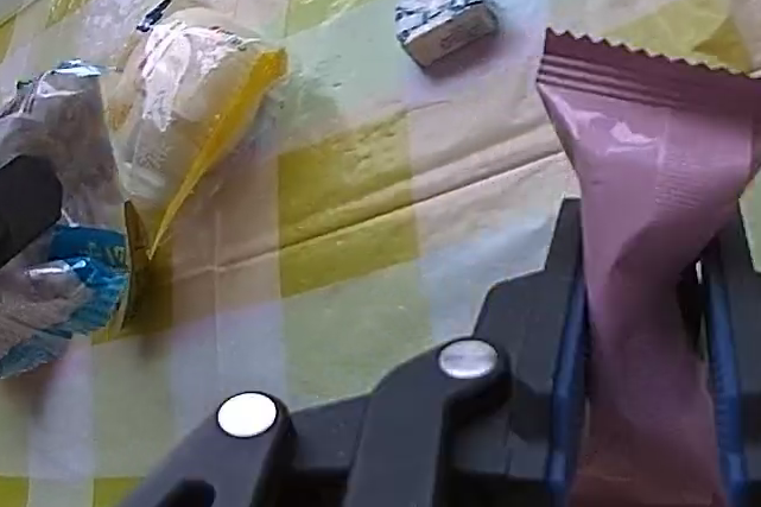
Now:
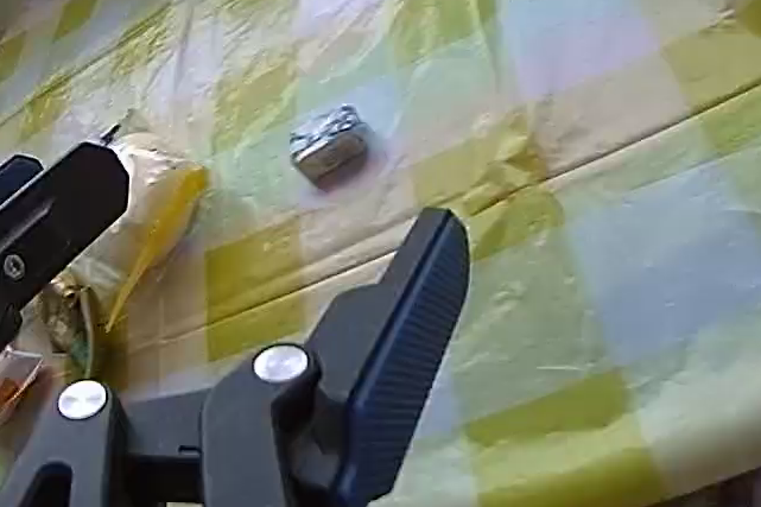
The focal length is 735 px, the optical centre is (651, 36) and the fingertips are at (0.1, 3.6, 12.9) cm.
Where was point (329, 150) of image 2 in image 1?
[449, 29]
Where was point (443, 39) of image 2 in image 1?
out of view
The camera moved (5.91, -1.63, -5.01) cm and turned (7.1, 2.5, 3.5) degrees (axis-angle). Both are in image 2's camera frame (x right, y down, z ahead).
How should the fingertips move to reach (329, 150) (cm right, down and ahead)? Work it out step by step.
Same point in image 1: (449, 29)
Lens distortion: too large to triangulate
Depth by eye ≈ 28.7 cm
Right of the camera ≈ -13.7 cm
Down from the camera ≈ 4.8 cm
From the fingertips = (right, down, depth) − fingertips = (-13.7, 4.8, 28.7) − (0.1, 3.6, 12.9) = (-13.8, 1.2, 15.8) cm
Between the fingers? no
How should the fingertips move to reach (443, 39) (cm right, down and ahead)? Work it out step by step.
Same point in image 1: out of view, so can't triangulate
Depth by eye ≈ 32.6 cm
Right of the camera ≈ -9.5 cm
Down from the camera ≈ 0.1 cm
From the fingertips = (right, down, depth) − fingertips = (-9.5, 0.1, 32.6) − (0.1, 3.6, 12.9) = (-9.6, -3.5, 19.7) cm
Between the fingers? no
